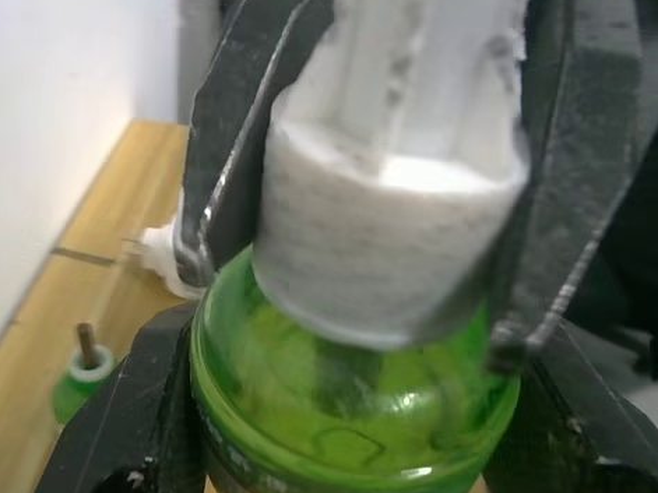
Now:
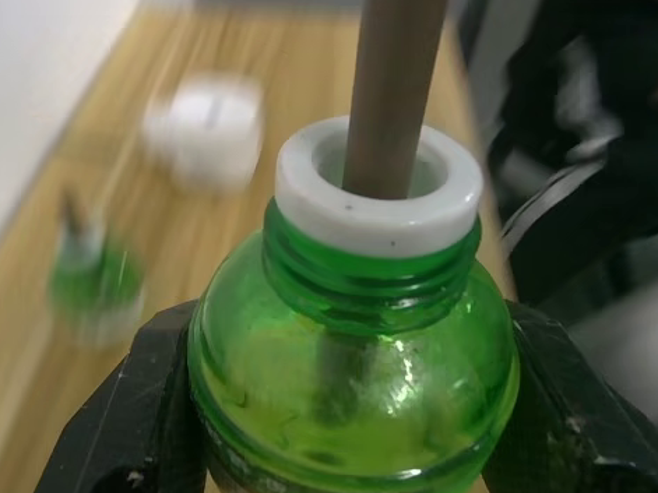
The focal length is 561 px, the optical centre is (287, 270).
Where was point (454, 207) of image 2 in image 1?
moved
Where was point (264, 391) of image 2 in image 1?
moved
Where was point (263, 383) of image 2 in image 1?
moved
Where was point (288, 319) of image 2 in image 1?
moved
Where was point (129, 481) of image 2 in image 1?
on the gripper
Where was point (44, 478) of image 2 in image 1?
on the gripper
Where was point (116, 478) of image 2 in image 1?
on the gripper
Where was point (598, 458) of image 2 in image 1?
on the gripper
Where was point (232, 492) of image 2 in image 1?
on the gripper
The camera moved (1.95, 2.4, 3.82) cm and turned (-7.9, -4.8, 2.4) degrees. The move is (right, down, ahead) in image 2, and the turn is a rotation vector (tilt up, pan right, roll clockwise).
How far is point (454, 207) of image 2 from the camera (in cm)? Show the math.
Same point in image 1: it moved, so can't triangulate
Estimated depth ≈ 5.7 cm
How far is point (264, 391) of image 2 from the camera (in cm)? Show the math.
Same point in image 1: it moved, so can't triangulate
Estimated depth ≈ 6.4 cm
